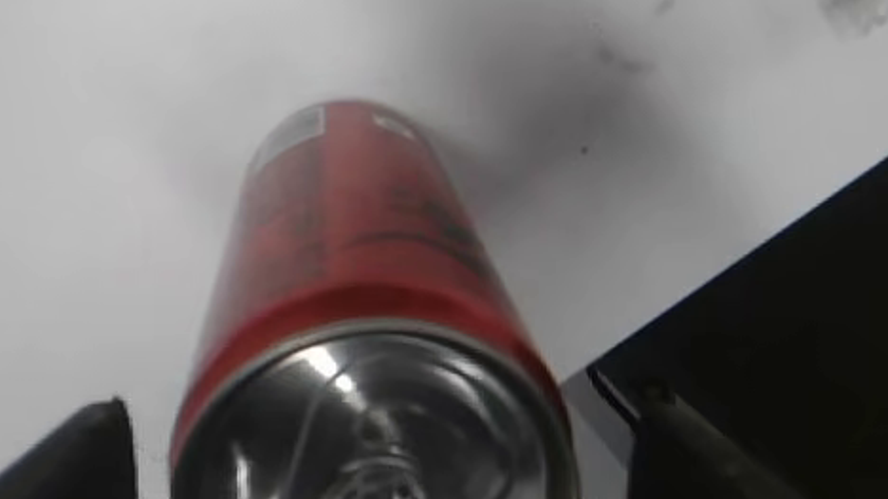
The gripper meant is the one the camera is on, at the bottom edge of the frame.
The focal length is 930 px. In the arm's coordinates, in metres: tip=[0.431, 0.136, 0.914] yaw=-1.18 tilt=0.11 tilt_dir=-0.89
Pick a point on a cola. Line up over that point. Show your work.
Cola: at (361, 370)
Going straight down, the gripper lands at: (381, 472)
Offset right in the image ~ -0.003 m
Offset up in the image ~ 0.014 m
Image right, in the arm's axes = (cos(yaw), sin(yaw)) = (cos(-1.18), sin(-1.18)) = (0.381, -0.925)
Image up, in the arm's axes = (-sin(yaw), cos(yaw)) = (0.925, 0.381)
Move = offset right * image right + offset up * image up = -0.003 * (0.381, -0.925) + 0.014 * (0.925, 0.381) = (0.012, 0.008) m
Target = tip + move = (0.431, 0.136) + (0.012, 0.008) = (0.443, 0.144) m
Length of the move = sqrt(0.012**2 + 0.008**2) = 0.014 m
Lined up before moving (within 0.02 m)? 0.014 < 0.02, so yes
